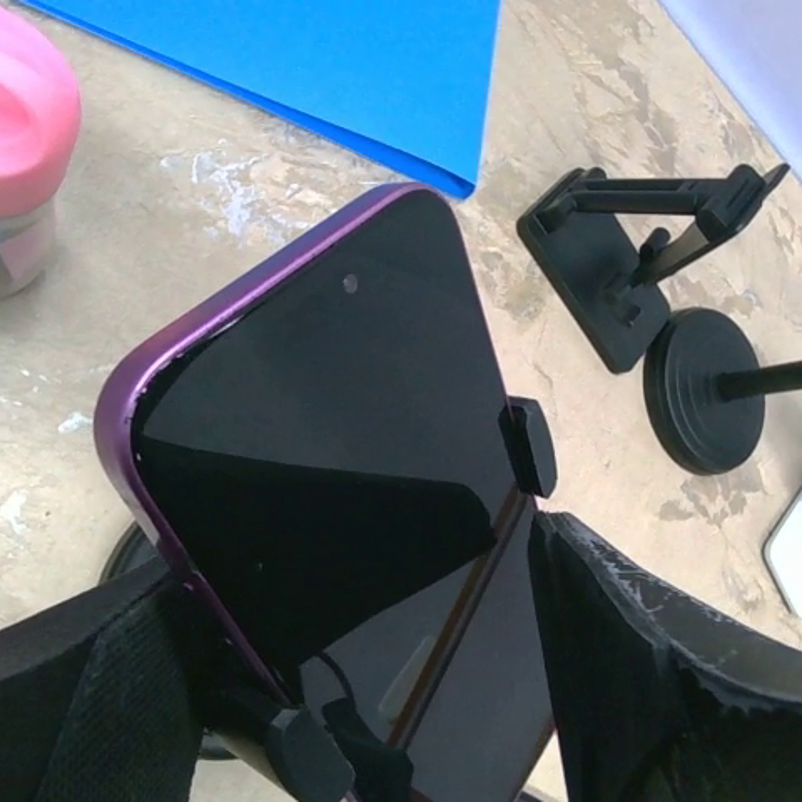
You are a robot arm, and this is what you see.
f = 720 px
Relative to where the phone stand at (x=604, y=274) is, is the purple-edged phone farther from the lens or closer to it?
closer

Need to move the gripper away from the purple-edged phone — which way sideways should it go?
right

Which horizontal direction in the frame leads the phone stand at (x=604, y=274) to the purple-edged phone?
left

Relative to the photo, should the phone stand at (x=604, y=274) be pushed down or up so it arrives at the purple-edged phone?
down

